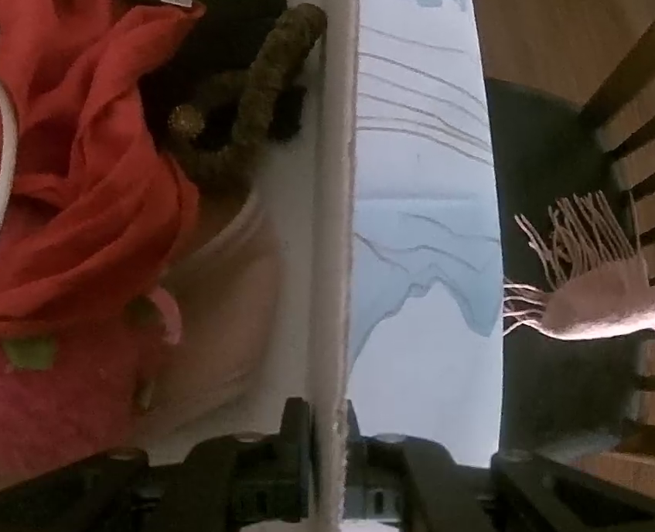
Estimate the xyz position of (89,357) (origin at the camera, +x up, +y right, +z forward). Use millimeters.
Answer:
(-23, -60, 135)

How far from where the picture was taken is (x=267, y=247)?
0.198 m

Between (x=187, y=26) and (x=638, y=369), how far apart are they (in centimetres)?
54.7

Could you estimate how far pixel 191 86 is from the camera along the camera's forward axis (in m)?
0.208

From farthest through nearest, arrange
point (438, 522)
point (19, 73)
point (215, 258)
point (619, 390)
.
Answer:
point (619, 390), point (215, 258), point (19, 73), point (438, 522)

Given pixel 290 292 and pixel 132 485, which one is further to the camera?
pixel 290 292

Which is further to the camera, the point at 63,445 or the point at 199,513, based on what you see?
the point at 63,445

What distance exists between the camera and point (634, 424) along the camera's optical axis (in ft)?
1.702

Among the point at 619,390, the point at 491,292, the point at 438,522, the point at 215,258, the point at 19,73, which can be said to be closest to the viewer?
the point at 438,522

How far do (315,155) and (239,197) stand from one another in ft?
0.130

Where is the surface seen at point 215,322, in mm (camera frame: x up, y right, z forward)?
(-18, -36, 185)

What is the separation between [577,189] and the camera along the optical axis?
1.862 feet

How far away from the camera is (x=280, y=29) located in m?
0.191

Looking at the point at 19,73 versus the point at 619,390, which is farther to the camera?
the point at 619,390

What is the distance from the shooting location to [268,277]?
0.196m

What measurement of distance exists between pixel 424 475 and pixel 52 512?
0.054 metres

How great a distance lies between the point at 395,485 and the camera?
0.089 m

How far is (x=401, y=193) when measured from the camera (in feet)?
0.749

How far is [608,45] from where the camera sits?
1.134 meters

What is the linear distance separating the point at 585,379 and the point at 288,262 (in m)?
0.429

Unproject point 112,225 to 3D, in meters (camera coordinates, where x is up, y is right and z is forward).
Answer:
(0.009, -0.049, 0.124)

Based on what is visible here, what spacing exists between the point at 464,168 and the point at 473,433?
0.107m

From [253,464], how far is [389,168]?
159 millimetres
